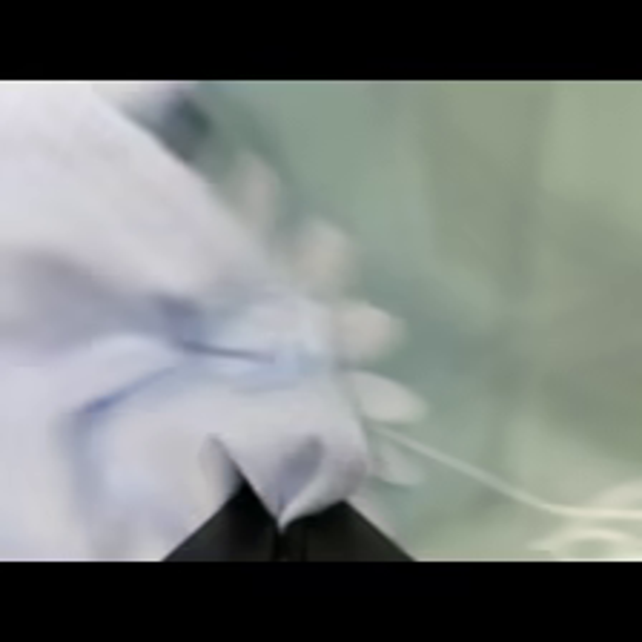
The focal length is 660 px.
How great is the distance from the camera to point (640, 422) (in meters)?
0.140

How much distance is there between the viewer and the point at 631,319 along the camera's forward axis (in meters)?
0.132

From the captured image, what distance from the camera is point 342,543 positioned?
0.456 ft
